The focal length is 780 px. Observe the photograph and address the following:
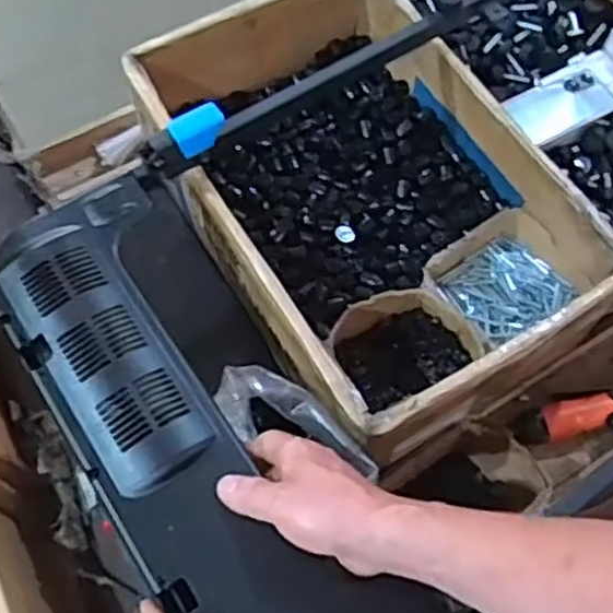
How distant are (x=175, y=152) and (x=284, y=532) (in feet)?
1.26

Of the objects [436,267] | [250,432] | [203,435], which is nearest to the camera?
[203,435]

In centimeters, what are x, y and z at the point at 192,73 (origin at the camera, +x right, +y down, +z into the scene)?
(-13.6, -28.2, 92.8)

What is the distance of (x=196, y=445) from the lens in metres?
0.64

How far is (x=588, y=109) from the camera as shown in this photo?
1.02 meters

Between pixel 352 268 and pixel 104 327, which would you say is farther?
pixel 352 268

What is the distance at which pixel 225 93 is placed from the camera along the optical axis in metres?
0.99

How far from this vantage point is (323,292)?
0.90m

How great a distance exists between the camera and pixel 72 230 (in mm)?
719

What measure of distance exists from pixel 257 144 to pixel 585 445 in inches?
21.72

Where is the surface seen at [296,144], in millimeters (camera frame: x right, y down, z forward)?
(-13, -217, 1024)

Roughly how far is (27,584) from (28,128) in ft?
4.69

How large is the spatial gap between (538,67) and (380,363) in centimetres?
50.5

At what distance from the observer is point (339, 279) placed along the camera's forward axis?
0.92 m

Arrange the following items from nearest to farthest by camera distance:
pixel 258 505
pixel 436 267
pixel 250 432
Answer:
pixel 258 505, pixel 250 432, pixel 436 267

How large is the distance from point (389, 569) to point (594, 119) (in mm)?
713

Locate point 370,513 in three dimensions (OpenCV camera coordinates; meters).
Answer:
(0.044, 0.138, 0.533)

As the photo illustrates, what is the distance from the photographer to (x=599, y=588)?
0.46 meters

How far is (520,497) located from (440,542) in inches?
14.87

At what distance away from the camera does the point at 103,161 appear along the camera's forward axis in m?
1.07

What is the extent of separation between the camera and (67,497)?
2.193 ft

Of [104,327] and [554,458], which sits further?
[554,458]

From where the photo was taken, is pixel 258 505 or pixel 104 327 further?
pixel 104 327
